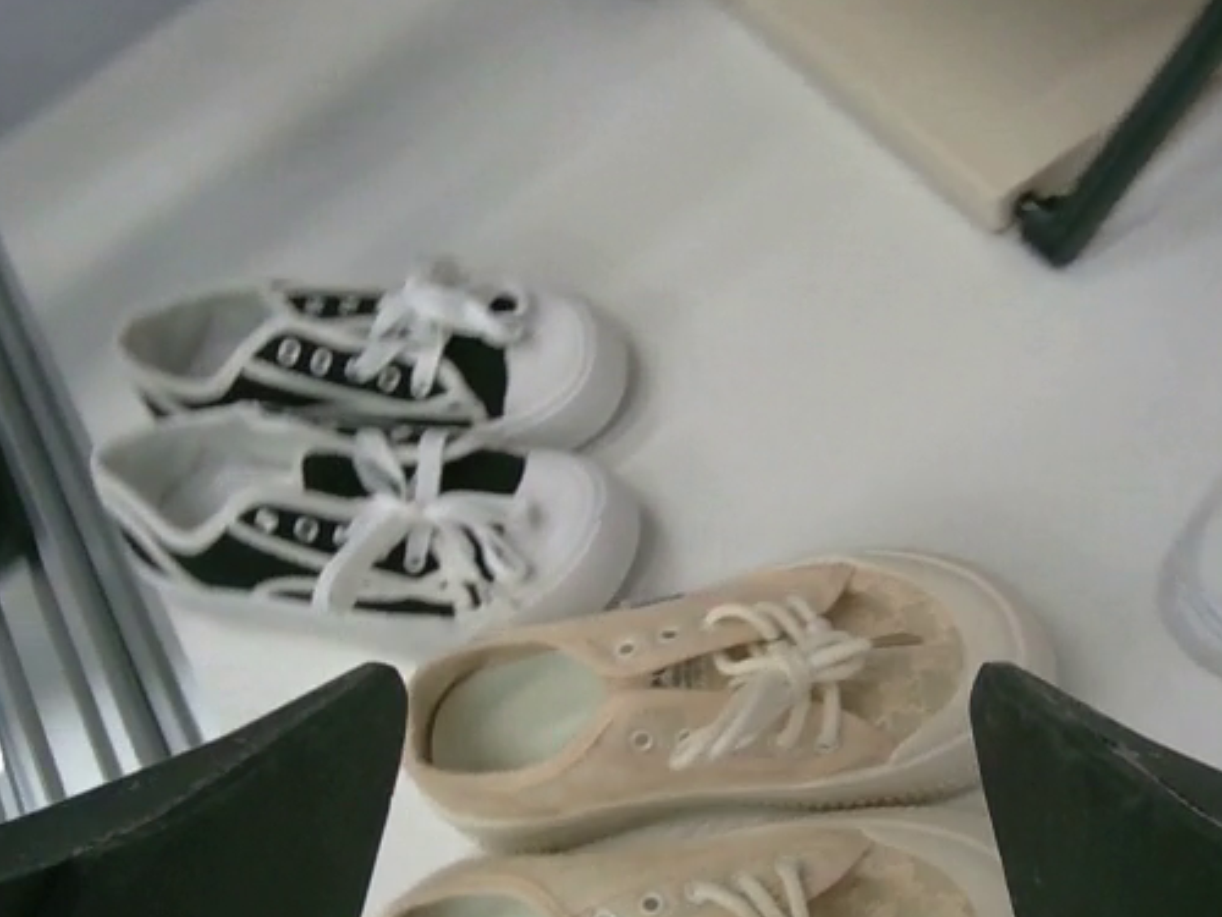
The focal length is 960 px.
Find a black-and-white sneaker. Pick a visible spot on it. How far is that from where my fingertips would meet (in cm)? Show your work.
Where the fingertips would meet: pixel (684, 691), depth ~ 14.9 cm
Black-and-white sneaker: pixel (509, 363), depth ~ 43.6 cm
Ahead = object depth - fingertip depth = 43.6 - 14.9 = 28.7 cm
Right of the fingertips ~ -8.7 cm
Down from the fingertips ~ -11.0 cm
Distance = sqrt(ahead**2 + right**2 + down**2) = sqrt(28.7**2 + (-8.7)**2 + (-11.0)**2) = 31.9 cm
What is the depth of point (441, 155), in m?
0.562
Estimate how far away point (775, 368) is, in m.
0.456
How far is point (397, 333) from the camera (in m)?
0.433
